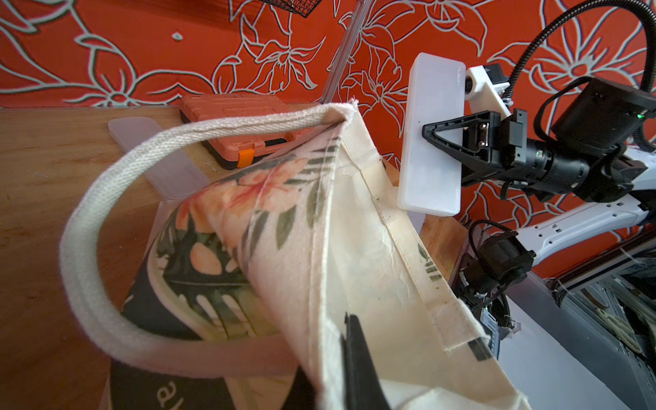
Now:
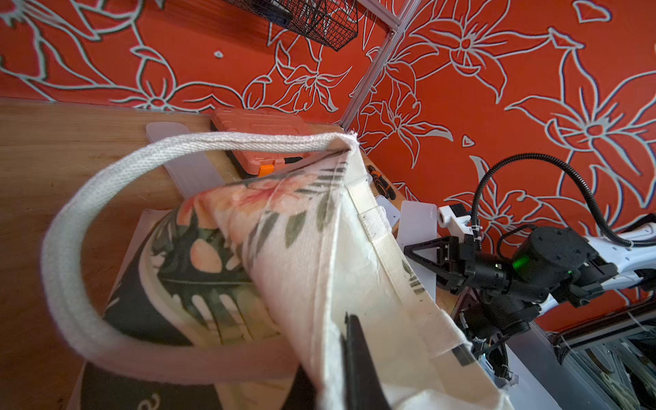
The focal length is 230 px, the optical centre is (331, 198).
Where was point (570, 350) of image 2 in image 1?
[567, 292]
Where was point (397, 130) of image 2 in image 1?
[381, 99]
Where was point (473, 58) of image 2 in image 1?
[451, 10]
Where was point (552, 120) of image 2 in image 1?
[536, 66]
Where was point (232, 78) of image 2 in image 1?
[197, 62]
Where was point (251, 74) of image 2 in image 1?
[218, 56]
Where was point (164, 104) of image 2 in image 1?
[126, 98]
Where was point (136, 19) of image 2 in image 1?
[74, 3]
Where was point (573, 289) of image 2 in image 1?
moved
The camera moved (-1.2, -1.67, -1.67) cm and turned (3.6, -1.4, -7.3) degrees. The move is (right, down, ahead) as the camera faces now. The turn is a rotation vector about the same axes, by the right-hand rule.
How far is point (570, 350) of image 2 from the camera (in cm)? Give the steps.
Match in image 1: (567, 292)
Lens distortion: small, but non-square pixels can throw off triangulation
Depth ≈ 63.0 cm
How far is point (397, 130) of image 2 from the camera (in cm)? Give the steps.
Match in image 1: (381, 99)
Lens distortion: small, but non-square pixels can throw off triangulation
Depth ≈ 90.6 cm
